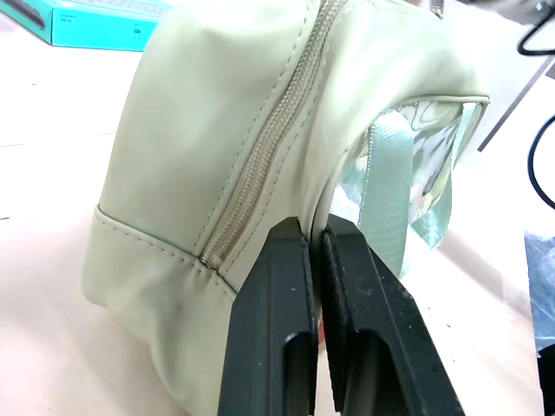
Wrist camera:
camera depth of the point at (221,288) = 11.9 centimetres
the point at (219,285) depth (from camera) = 11.9 centimetres
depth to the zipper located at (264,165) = 11.0 centimetres
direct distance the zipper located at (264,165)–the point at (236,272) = 3.7 centimetres
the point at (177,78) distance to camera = 11.5 centimetres
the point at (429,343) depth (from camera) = 5.9 centimetres
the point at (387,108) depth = 10.3 centimetres
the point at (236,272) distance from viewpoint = 11.6 centimetres
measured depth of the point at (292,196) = 10.4 centimetres
